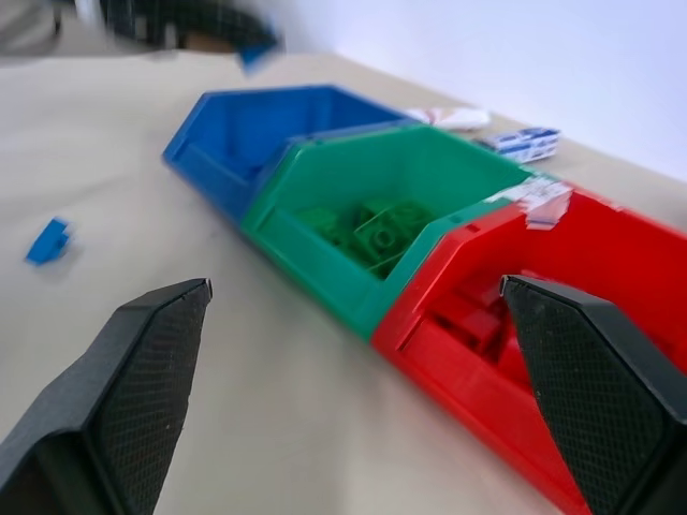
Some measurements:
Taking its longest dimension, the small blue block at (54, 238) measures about 30 mm.
